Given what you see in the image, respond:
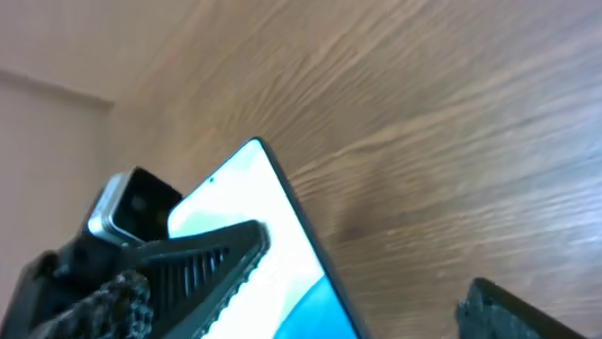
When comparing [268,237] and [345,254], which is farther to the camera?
[345,254]

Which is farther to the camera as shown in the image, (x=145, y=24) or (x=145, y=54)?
(x=145, y=54)

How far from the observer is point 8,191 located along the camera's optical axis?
0.742m

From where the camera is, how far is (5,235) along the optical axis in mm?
718

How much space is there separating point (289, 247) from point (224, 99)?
395 millimetres

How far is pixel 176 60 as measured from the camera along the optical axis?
644 mm

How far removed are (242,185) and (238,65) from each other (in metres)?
0.350

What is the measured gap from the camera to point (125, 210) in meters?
0.205

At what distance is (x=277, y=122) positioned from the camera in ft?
1.345

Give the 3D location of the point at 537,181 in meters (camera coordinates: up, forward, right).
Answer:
(-0.007, 0.217, 0.145)

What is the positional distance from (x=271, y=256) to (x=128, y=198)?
0.108 meters

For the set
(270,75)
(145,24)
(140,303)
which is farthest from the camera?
(145,24)

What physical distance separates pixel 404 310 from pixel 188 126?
1.409ft

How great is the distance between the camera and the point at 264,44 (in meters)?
0.452

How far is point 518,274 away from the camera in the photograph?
8.58 inches

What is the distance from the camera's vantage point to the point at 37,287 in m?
0.158

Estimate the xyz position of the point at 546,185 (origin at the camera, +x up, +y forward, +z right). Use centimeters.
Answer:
(-1.0, 21.4, 14.8)
